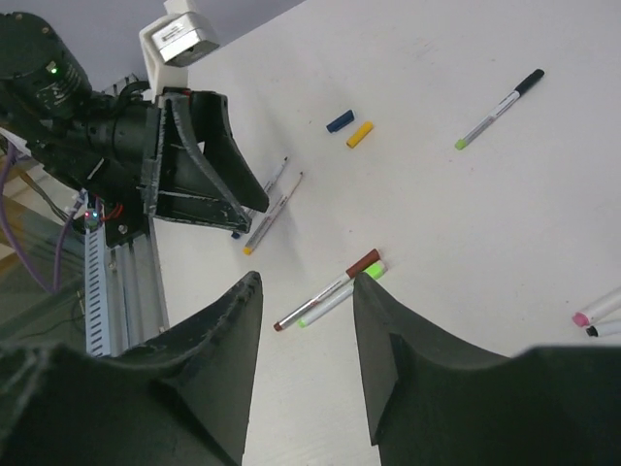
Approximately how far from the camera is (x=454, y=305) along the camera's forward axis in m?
0.372

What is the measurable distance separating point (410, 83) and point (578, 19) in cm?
21.8

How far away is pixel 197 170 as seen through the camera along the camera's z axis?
30.7cm

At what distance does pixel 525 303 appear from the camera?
35.3 centimetres

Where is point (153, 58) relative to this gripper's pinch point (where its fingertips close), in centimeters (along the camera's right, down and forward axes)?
(-12.1, -15.4, 14.0)

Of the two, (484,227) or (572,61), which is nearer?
(484,227)

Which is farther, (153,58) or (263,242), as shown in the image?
(263,242)

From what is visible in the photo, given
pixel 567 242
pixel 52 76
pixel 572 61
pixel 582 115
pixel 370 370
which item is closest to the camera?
pixel 370 370

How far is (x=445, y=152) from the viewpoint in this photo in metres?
0.453

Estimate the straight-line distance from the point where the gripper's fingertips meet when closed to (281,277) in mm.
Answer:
302

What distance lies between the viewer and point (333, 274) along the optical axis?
42.9 centimetres

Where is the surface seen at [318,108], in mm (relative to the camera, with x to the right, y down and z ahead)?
(10, -187, 554)

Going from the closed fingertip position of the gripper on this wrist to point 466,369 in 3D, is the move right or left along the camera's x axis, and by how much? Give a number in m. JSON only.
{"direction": "right", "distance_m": 0.019}

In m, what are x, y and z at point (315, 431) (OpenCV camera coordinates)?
(0.004, 0.188, 0.361)

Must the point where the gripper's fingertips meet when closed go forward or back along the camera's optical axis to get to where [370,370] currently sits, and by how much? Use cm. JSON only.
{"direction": "back", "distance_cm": 3.7}

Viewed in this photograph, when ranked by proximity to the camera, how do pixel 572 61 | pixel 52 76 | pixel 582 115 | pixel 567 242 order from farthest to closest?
pixel 572 61 → pixel 582 115 → pixel 567 242 → pixel 52 76

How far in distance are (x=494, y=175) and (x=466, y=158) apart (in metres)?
0.038

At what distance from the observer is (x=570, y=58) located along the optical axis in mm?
457

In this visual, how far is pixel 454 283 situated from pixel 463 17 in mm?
408

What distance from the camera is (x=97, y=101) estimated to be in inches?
12.57

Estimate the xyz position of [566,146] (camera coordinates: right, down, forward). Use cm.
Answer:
(27.8, -9.8, 40.9)

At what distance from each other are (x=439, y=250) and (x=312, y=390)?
19.5 centimetres

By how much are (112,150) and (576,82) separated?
51.0 centimetres

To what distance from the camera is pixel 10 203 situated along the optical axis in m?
0.716

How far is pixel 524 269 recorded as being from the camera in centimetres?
36.7

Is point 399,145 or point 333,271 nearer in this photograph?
point 333,271

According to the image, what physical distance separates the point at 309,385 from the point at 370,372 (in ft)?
0.960
